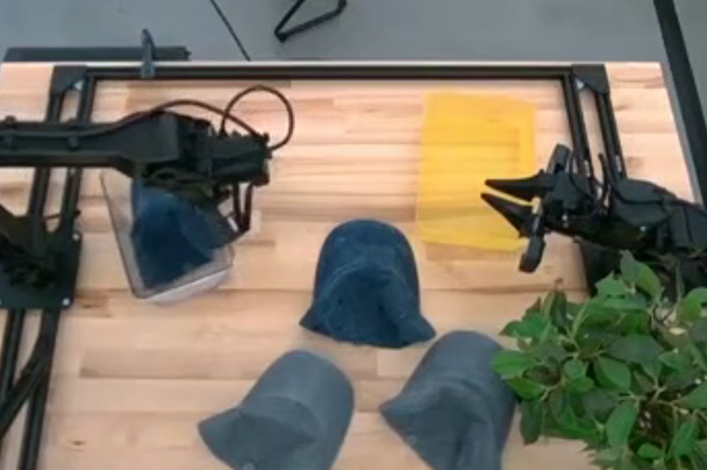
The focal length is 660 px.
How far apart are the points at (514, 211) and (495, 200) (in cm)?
2.9
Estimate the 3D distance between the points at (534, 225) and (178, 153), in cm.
48.4
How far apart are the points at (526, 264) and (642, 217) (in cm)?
15.4
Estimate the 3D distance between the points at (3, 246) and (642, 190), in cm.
82.0
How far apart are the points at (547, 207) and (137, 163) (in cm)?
54.7
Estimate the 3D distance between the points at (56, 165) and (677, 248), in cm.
75.4
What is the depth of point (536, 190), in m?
0.917
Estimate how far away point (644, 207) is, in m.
0.787
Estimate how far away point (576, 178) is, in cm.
83.1
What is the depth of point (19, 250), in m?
0.882
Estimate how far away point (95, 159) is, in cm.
69.7
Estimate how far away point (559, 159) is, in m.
0.903
